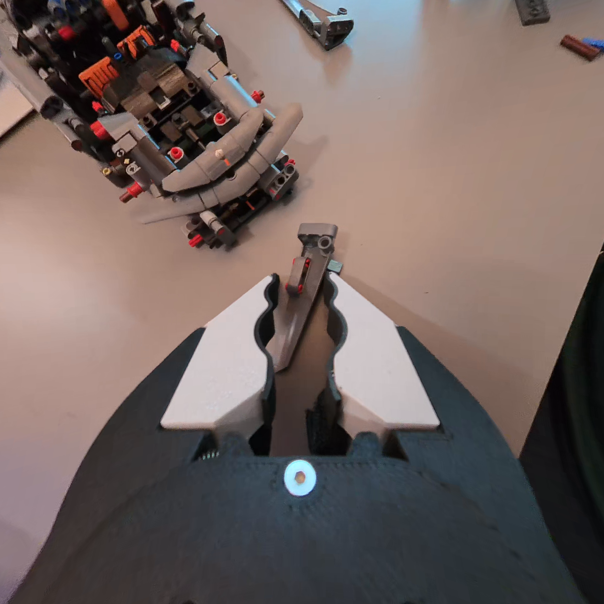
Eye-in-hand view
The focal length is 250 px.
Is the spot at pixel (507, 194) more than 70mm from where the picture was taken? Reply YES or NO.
YES
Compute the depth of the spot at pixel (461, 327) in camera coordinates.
139mm
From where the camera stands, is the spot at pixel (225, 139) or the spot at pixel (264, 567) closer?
the spot at pixel (264, 567)
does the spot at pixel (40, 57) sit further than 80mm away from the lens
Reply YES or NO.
YES
